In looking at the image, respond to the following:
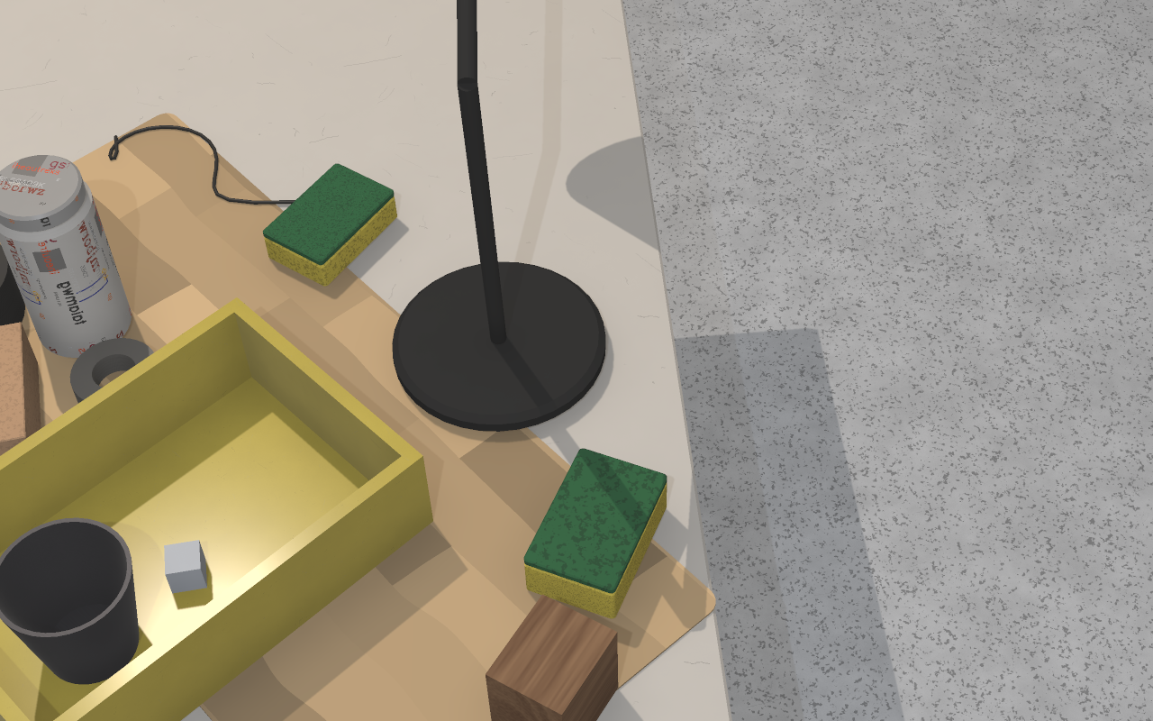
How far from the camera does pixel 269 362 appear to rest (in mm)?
1229

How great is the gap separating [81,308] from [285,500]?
0.211m

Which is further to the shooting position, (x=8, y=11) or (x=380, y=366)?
(x=8, y=11)

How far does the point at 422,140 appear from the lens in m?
1.444

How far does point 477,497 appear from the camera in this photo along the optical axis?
120.8cm

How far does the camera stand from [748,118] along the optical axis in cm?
244.6

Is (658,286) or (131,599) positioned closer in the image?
(131,599)

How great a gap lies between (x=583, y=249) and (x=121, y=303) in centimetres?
35.3

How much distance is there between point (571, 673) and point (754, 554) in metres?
0.962

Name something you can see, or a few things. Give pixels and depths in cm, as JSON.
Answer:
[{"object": "sponge", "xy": [330, 223], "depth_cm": 133.9}, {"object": "block", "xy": [185, 566], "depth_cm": 114.6}]

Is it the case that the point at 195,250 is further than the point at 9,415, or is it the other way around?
the point at 195,250

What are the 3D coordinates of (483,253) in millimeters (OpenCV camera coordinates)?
(-62, -71, 1166)

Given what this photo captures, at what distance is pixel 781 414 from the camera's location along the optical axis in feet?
6.918

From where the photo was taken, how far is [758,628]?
6.293 ft

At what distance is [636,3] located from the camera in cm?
261.6

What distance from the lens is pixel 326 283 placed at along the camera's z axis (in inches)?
52.54

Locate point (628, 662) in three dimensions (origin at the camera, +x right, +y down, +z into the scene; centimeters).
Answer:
(3.3, 19.5, 112.1)

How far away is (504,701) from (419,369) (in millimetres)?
295
